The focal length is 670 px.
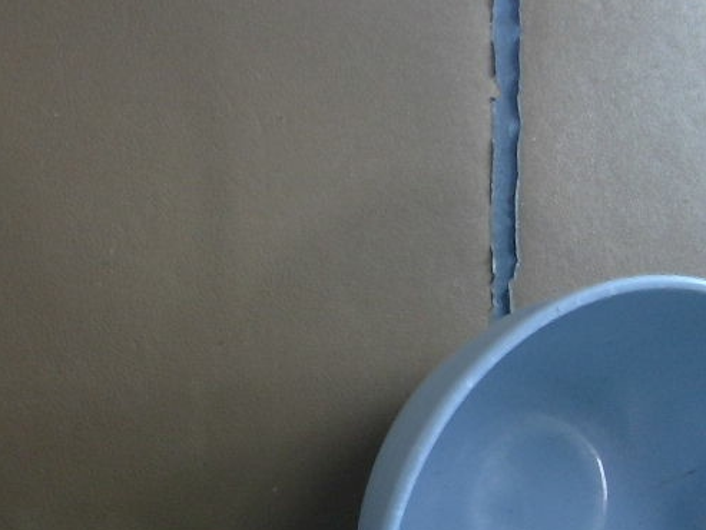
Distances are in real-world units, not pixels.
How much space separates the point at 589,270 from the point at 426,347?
6.8 centimetres

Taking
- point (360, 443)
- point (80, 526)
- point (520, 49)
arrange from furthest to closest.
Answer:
point (520, 49) → point (360, 443) → point (80, 526)

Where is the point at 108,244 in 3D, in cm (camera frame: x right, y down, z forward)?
(-7.1, -0.6, 18.9)

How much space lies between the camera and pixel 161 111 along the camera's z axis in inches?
7.65

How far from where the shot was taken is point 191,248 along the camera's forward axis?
19.6 centimetres

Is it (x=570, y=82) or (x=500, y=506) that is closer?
(x=500, y=506)

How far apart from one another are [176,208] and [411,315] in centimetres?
8.2

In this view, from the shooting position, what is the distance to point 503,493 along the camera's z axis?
20.2 centimetres

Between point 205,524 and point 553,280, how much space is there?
0.457 ft

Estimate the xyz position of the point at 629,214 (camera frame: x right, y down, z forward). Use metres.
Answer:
(0.100, -0.019, 0.247)

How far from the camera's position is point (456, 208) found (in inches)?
8.84

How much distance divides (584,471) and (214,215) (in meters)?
0.139

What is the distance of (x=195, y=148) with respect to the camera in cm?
19.7

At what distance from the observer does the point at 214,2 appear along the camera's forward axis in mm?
200

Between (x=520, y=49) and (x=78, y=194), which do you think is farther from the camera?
(x=520, y=49)

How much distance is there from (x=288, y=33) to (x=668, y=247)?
15.8cm

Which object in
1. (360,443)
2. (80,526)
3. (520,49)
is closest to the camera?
(80,526)

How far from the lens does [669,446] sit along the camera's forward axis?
20.7cm

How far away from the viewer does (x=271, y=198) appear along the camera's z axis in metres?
0.204

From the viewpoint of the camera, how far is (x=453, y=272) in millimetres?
224

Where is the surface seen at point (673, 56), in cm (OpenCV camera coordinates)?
(12.0, -7.8, 25.4)

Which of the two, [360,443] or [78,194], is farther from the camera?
[360,443]

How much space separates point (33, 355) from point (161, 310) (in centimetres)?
3.6
